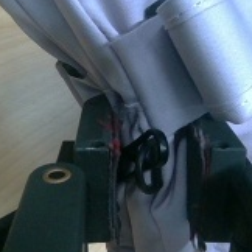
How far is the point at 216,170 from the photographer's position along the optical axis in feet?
0.263

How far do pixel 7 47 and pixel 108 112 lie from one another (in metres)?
0.202

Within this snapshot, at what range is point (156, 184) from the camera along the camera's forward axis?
91 millimetres

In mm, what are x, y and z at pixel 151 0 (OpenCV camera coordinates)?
(6, -31, 83)

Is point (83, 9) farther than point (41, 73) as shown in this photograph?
No

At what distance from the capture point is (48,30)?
8.7 cm

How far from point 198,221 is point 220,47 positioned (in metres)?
0.043

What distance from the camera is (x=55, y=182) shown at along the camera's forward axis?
0.071 metres

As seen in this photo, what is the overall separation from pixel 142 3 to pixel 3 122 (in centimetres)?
18.1

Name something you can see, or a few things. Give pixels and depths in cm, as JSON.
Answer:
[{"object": "strap", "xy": [227, 42], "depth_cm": 7.8}]

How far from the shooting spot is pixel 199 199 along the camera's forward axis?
84 mm

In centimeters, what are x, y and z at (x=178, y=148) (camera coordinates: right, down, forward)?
(1.4, 0.6, 9.3)

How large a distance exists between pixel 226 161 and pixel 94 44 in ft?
0.139

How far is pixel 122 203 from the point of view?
96 millimetres

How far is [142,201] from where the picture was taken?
0.093m

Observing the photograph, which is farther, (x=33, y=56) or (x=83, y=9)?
(x=33, y=56)

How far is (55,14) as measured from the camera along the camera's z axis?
3.36 inches

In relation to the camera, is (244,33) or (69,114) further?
(69,114)
